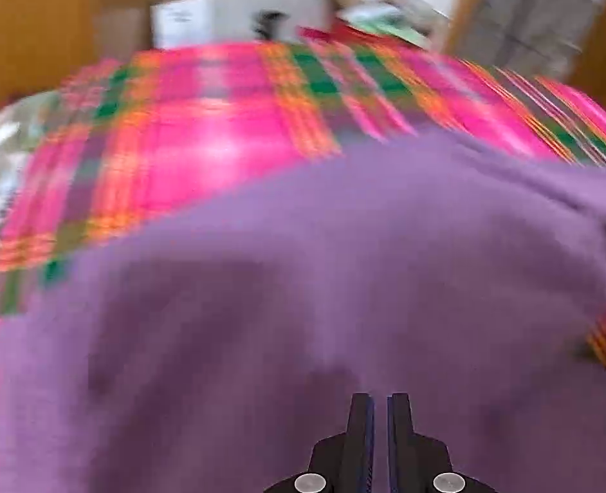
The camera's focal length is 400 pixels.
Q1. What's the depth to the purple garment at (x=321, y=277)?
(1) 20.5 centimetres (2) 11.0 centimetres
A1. 1

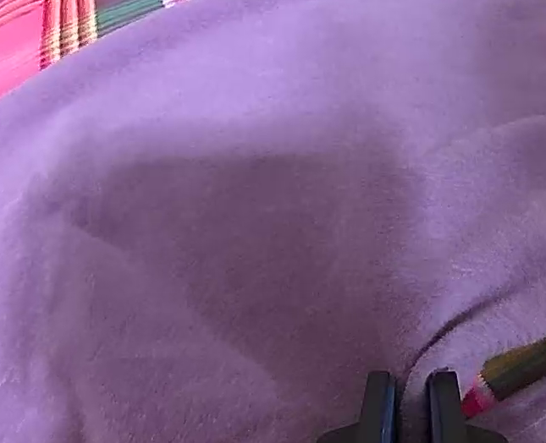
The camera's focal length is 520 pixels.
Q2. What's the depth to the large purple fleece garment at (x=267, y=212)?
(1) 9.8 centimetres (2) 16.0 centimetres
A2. 2

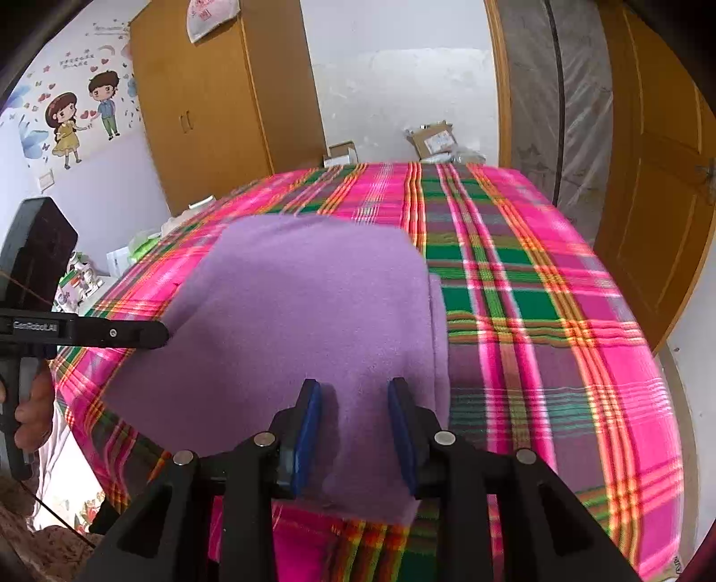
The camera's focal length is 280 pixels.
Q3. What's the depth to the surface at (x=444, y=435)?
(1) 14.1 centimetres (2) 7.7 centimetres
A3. 2

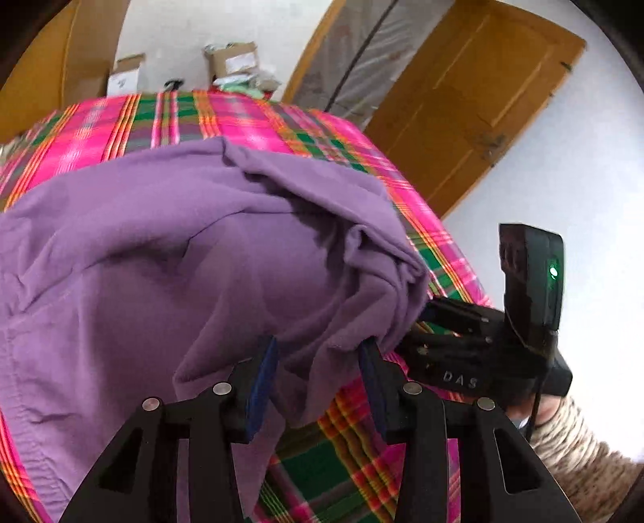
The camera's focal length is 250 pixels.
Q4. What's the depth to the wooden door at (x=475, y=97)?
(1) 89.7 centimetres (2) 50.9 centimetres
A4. 1

